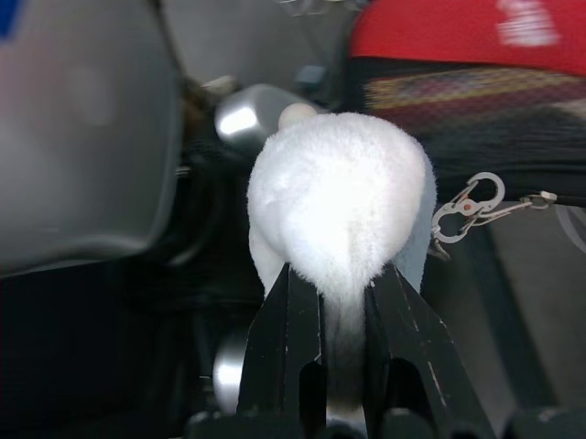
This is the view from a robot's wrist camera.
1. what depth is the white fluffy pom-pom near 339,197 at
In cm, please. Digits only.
7.7
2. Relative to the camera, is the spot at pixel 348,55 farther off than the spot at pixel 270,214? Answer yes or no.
yes
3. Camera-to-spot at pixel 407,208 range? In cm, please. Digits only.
7.8
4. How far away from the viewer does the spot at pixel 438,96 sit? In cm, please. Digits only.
17.6
